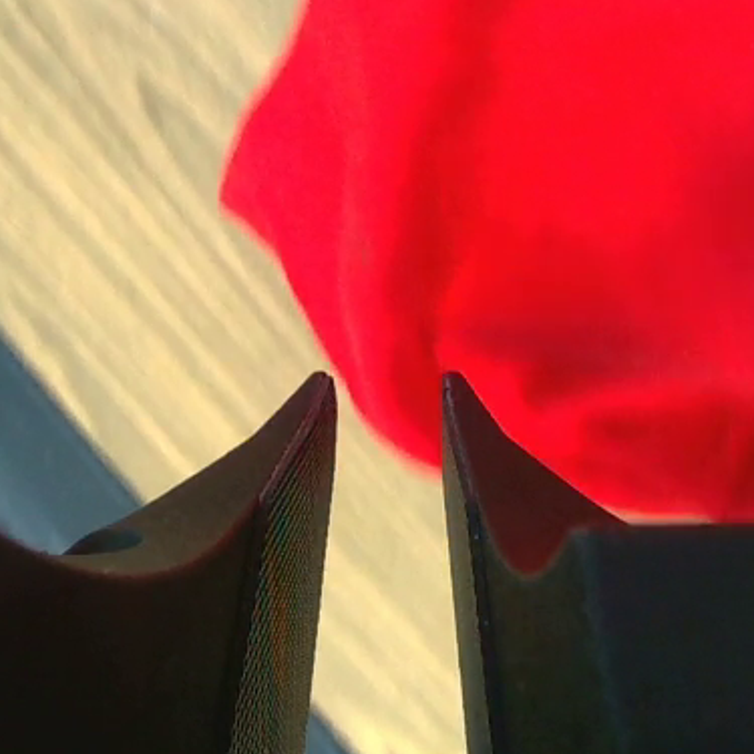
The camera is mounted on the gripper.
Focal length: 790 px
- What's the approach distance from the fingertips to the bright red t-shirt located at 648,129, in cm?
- 3.7 centimetres.
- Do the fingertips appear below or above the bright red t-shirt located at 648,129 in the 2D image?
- Below.
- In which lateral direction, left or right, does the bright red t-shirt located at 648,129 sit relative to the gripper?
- Right.
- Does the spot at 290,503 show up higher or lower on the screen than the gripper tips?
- Lower.
